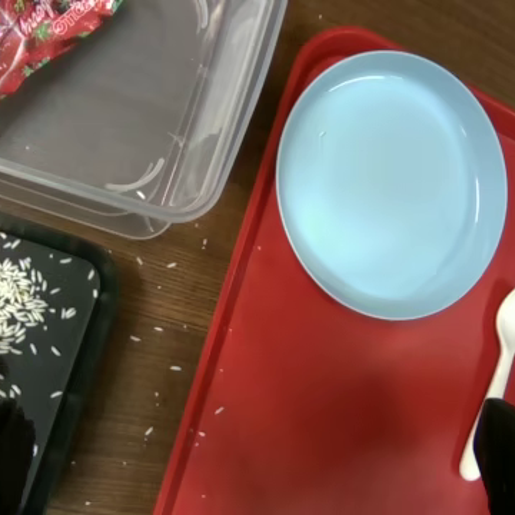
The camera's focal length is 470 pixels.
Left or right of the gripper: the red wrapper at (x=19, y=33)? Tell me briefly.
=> The answer is left.
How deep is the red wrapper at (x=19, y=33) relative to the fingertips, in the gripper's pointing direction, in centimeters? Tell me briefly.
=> Roughly 20.6 centimeters.
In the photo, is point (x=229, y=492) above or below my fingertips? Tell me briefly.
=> In the photo, point (x=229, y=492) is below the fingertips.
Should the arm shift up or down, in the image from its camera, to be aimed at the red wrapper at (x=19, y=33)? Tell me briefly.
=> Shift up.
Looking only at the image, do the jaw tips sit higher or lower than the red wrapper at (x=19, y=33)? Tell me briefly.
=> The jaw tips are lower in the image.
